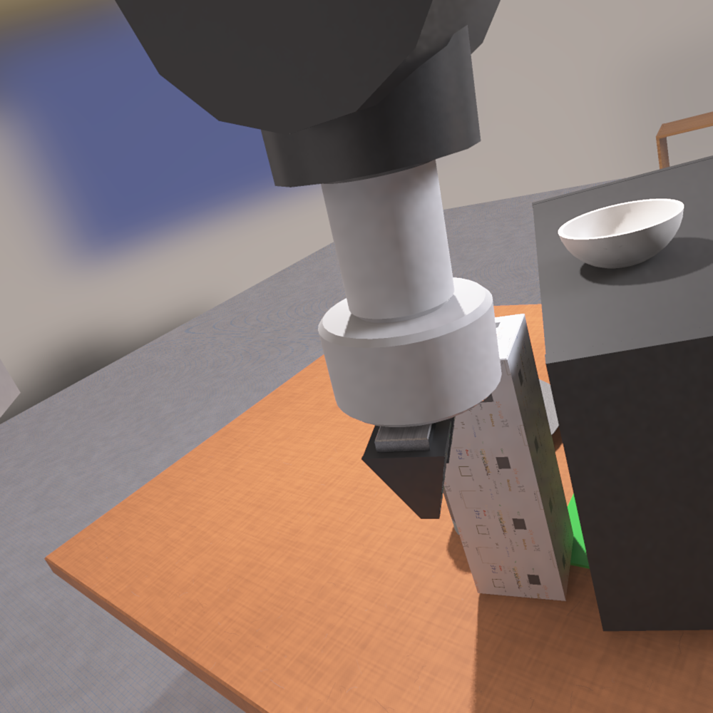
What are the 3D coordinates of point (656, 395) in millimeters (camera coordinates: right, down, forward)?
(166, 21, 324)

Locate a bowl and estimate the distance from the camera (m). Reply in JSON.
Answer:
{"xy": [619, 222], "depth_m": 0.464}

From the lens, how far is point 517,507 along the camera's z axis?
0.415 meters

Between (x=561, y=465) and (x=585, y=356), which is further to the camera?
(x=561, y=465)

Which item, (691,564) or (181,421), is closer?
(691,564)

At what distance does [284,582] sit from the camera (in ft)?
1.836

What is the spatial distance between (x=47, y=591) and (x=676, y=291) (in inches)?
88.36

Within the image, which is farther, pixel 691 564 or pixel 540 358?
pixel 540 358

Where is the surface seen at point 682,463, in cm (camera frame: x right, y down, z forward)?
(18.8, 6.2, 33.8)

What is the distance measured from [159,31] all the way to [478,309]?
0.142 m

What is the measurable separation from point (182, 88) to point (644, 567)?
0.378 meters

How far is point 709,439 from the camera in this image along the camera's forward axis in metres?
0.327

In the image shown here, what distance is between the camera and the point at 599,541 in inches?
14.79

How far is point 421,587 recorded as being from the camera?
500mm

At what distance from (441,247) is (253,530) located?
509mm

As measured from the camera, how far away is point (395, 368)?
0.220m

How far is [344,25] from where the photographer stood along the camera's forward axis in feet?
0.513

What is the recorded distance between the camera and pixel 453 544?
534mm
